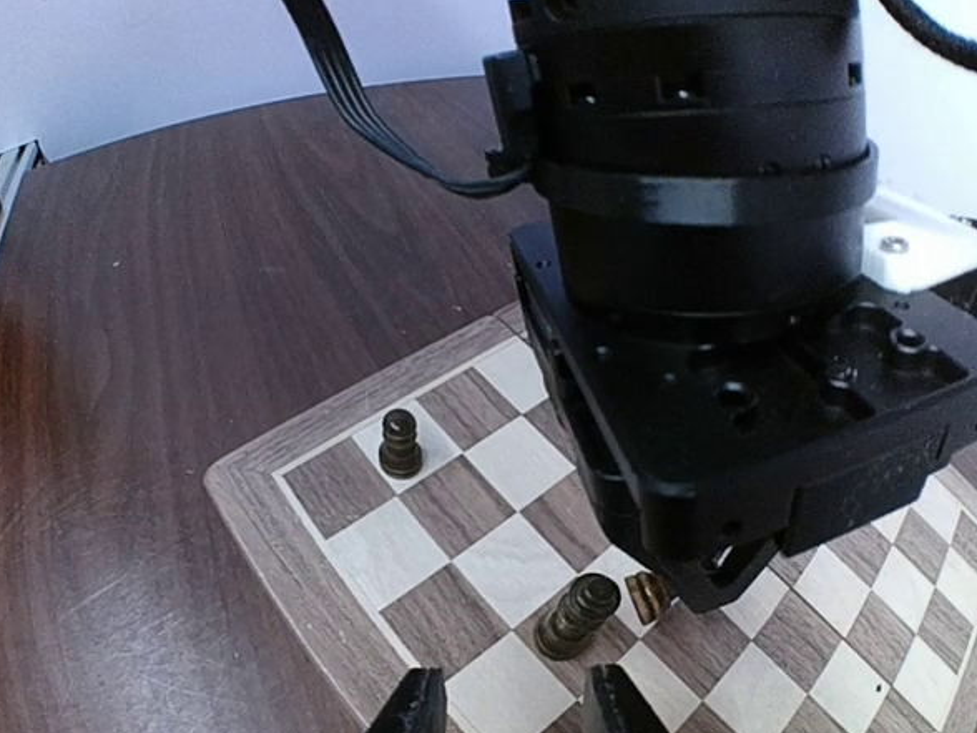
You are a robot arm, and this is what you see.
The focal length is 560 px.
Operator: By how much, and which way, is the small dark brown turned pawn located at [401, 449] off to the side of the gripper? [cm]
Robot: 4 cm to the left
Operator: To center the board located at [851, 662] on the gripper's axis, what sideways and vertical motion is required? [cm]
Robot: 13 cm to the right, 7 cm down
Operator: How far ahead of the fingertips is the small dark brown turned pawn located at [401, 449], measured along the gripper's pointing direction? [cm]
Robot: about 10 cm
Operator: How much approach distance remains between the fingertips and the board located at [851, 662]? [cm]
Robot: about 5 cm
